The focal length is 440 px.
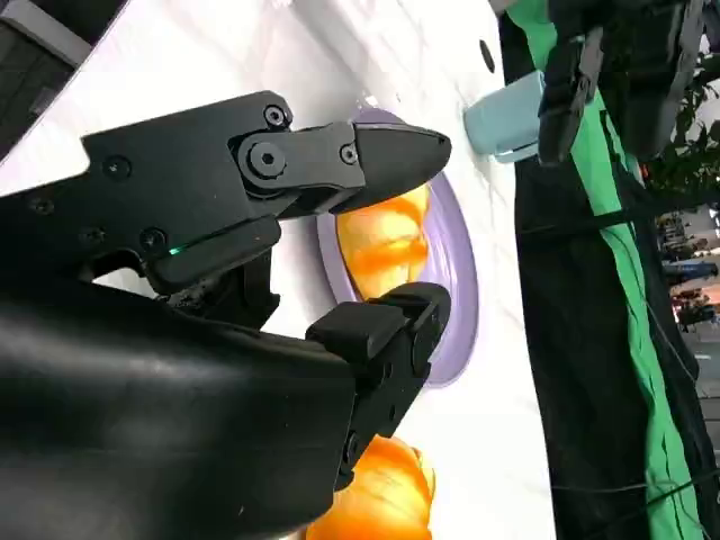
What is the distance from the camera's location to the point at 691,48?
19.4 centimetres

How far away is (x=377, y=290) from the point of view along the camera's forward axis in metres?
0.246

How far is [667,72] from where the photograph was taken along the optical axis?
190 millimetres

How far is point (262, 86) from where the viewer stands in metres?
0.266

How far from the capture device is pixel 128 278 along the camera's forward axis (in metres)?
0.173

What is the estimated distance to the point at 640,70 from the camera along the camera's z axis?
0.647ft
